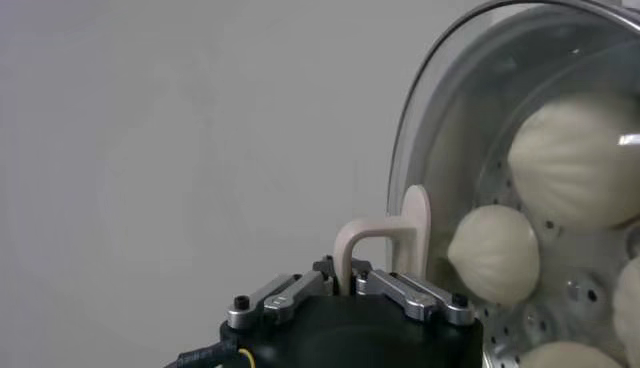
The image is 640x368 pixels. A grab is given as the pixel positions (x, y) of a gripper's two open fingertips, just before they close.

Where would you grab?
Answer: [[498, 308], [499, 201]]

